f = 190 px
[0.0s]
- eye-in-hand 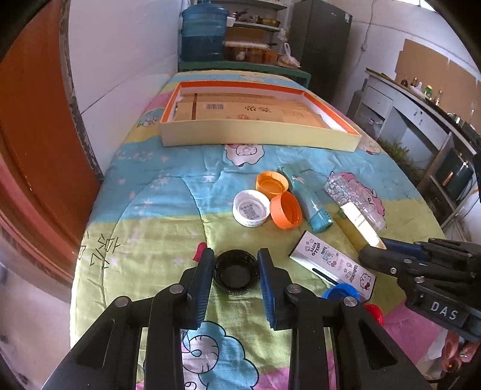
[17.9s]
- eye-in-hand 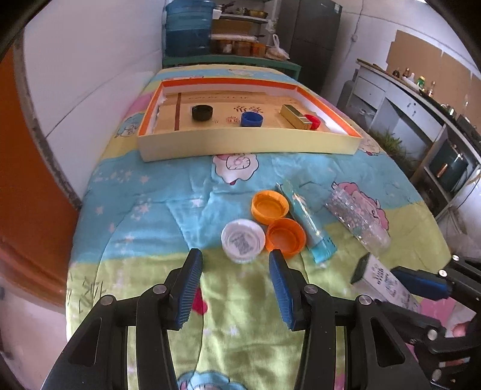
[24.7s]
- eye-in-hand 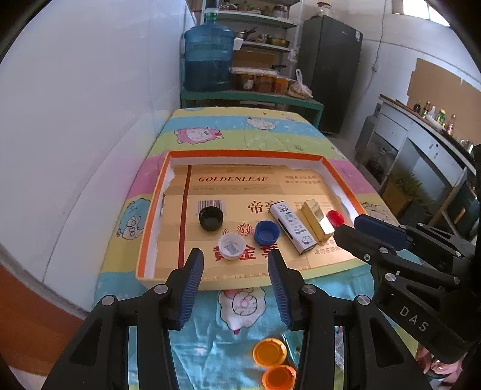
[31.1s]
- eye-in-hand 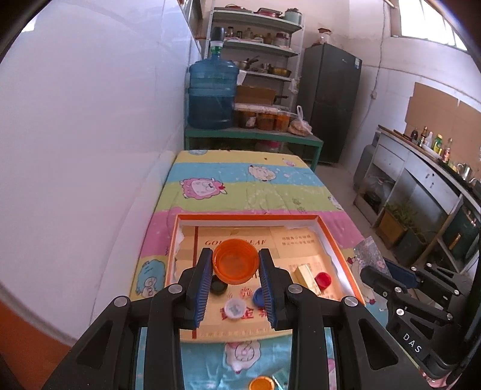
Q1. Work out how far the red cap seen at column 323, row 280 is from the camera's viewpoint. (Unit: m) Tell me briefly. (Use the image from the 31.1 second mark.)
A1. Approximately 0.277 m.

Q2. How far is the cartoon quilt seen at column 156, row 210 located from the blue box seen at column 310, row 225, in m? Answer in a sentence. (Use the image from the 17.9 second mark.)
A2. It's about 0.127 m.

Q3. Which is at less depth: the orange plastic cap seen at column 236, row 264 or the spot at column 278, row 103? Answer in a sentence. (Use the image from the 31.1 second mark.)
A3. That would be the orange plastic cap seen at column 236, row 264.

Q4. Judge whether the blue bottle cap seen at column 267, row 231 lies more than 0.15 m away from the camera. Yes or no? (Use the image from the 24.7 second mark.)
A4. Yes.

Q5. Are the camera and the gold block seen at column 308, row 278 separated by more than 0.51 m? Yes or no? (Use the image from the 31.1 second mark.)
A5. No.

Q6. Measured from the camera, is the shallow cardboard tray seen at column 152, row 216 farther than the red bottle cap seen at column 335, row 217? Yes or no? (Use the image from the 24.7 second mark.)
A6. No.

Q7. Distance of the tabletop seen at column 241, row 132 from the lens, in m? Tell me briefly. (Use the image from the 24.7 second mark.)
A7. 0.461 m.

